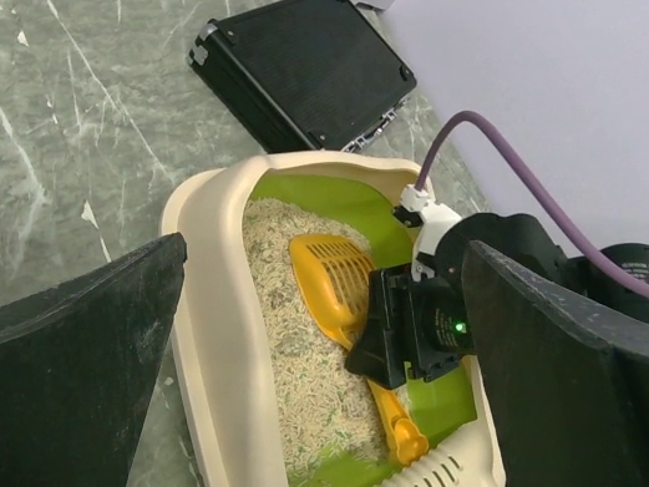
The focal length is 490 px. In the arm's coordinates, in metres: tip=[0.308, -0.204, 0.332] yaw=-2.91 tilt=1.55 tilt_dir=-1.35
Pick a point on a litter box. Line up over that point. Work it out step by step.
Litter box: pixel (219, 338)
Going straight down, the gripper lands at: (92, 432)
Offset right in the image ~ 0.045 m
Offset up in the image ~ 0.045 m
Image right, in the arm's axes = (cos(yaw), sin(yaw)) = (cos(-2.91), sin(-2.91)) = (-0.973, -0.230)
Image up, in the arm's axes = (-sin(yaw), cos(yaw)) = (0.230, -0.973)
Move = offset right * image right + offset up * image up = 0.045 * (-0.973, -0.230) + 0.045 * (0.230, -0.973) = (-0.033, -0.054) m
Target = tip + move = (0.308, -0.204) + (-0.033, -0.054) = (0.275, -0.258) m
Distance to move = sqrt((-0.033)**2 + (-0.054)**2) = 0.063 m
Lined up already (within 0.02 m)? 0.063 >= 0.02, so no
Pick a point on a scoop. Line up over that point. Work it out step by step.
Scoop: pixel (333, 268)
Going straight down, the gripper lands at: (92, 432)
Offset right in the image ~ 0.166 m
Offset up in the image ~ 0.161 m
Image right, in the arm's axes = (cos(yaw), sin(yaw)) = (cos(-2.91), sin(-2.91)) = (-0.973, -0.230)
Image up, in the arm's axes = (-sin(yaw), cos(yaw)) = (0.230, -0.973)
Move = offset right * image right + offset up * image up = 0.166 * (-0.973, -0.230) + 0.161 * (0.230, -0.973) = (-0.124, -0.195) m
Target = tip + move = (0.308, -0.204) + (-0.124, -0.195) = (0.184, -0.399) m
Distance to move = sqrt((-0.124)**2 + (-0.195)**2) = 0.231 m
Lined up already (within 0.02 m)? 0.231 >= 0.02, so no
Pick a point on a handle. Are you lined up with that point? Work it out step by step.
Handle: pixel (407, 444)
Going straight down, the gripper lands at: (92, 432)
Offset right in the image ~ 0.262 m
Offset up in the image ~ 0.015 m (measured in the arm's xy plane; from this camera angle, the point appears below the landing spot)
Image right, in the arm's axes = (cos(yaw), sin(yaw)) = (cos(-2.91), sin(-2.91)) = (-0.973, -0.230)
Image up, in the arm's axes = (-sin(yaw), cos(yaw)) = (0.230, -0.973)
Move = offset right * image right + offset up * image up = 0.262 * (-0.973, -0.230) + 0.015 * (0.230, -0.973) = (-0.251, -0.075) m
Target = tip + move = (0.308, -0.204) + (-0.251, -0.075) = (0.057, -0.279) m
Distance to move = sqrt((-0.251)**2 + (-0.075)**2) = 0.262 m
Lined up (within 0.02 m)? 0.262 >= 0.02, so no
